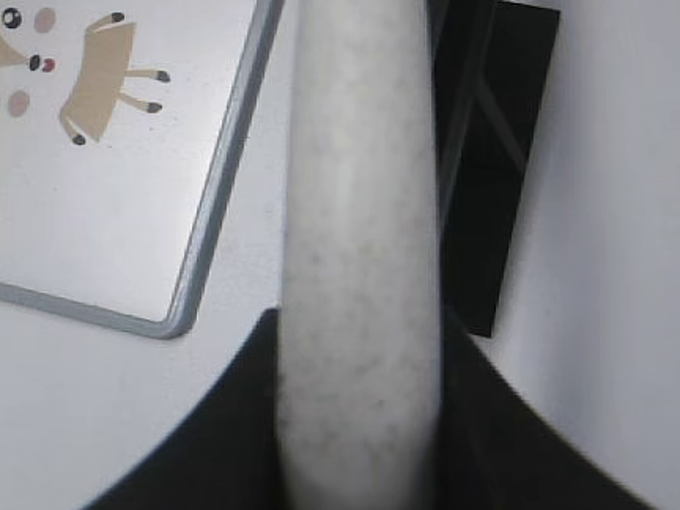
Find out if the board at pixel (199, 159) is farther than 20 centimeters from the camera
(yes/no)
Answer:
yes
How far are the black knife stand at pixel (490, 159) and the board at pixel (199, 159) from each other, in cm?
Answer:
around 13.5 centimeters
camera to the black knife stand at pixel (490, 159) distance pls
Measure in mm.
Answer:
around 327 millimeters
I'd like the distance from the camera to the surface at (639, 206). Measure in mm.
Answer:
around 342 millimeters
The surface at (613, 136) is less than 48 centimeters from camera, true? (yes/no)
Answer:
yes
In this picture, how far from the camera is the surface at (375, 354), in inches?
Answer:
around 3.5 inches
